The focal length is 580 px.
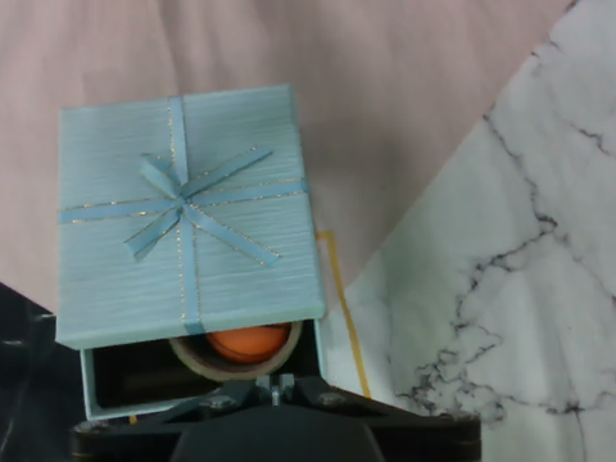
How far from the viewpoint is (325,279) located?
1.415 feet

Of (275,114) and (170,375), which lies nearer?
(275,114)

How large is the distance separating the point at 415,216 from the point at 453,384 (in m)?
0.127

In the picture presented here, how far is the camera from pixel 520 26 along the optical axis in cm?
45.0

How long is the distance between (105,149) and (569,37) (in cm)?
35.2

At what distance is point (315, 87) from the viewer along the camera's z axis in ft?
1.438

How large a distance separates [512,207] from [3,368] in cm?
39.2

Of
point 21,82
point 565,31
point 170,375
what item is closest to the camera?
point 170,375

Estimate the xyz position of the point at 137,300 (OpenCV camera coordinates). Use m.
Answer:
(-0.101, 0.041, 0.341)

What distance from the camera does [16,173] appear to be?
1.383 ft

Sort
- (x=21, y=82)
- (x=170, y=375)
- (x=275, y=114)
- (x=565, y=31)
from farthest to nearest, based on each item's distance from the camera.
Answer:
(x=565, y=31), (x=21, y=82), (x=170, y=375), (x=275, y=114)

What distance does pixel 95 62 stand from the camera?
42.8 centimetres

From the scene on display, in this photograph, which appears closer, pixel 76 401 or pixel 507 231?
pixel 76 401

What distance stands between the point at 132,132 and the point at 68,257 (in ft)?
0.285

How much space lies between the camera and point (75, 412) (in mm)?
414

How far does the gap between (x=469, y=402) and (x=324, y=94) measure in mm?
252

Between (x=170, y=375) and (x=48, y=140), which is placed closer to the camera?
(x=170, y=375)

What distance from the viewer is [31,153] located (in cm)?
42.3

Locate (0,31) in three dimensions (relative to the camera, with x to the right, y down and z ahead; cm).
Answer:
(-22.9, -14.8, 42.4)

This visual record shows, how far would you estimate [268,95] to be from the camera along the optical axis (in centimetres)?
37.5

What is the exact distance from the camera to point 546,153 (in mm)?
447

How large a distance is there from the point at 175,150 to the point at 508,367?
28.6cm

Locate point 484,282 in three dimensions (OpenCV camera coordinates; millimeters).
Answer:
(131, 39, 439)
